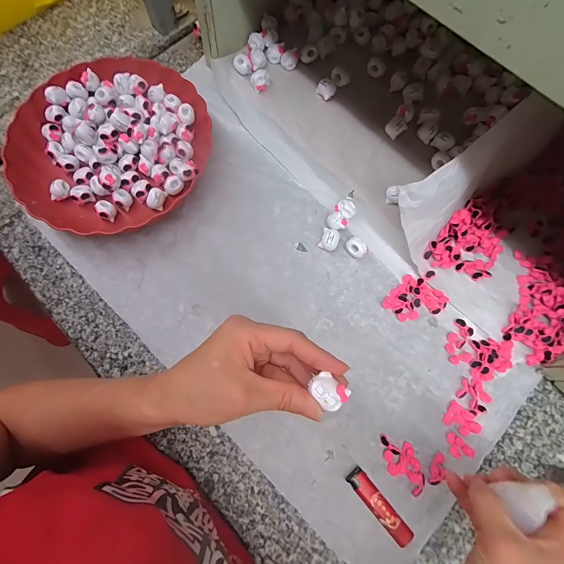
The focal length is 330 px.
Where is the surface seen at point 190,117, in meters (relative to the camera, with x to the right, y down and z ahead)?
(-0.121, -0.214, 0.420)

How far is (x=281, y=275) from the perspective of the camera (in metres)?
0.401

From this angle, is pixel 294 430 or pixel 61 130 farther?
pixel 61 130

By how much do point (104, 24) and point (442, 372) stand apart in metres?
0.673

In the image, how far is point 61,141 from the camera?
412mm

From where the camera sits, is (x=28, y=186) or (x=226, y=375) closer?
(x=226, y=375)

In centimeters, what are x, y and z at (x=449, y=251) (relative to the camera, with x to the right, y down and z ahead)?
(18.7, -3.4, 38.8)

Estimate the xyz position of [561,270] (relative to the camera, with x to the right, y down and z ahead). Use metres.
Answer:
(0.312, -0.013, 0.396)

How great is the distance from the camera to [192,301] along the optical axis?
1.267 ft

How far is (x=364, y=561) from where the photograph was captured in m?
0.335

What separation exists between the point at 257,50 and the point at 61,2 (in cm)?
33.4

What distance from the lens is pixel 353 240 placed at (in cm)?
40.2

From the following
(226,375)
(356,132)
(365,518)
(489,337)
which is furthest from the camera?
(356,132)

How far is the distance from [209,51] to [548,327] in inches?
20.83

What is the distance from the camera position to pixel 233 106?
1.448ft

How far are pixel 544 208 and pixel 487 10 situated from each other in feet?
1.015

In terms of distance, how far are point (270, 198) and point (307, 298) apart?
0.139m

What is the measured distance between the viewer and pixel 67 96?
15.99 inches

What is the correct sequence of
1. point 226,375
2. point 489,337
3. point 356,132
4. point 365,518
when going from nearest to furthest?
point 226,375, point 365,518, point 489,337, point 356,132

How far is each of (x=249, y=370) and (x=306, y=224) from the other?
24.4cm

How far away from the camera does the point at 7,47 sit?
0.456 m

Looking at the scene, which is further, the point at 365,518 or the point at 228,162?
the point at 228,162

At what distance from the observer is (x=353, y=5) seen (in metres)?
0.458
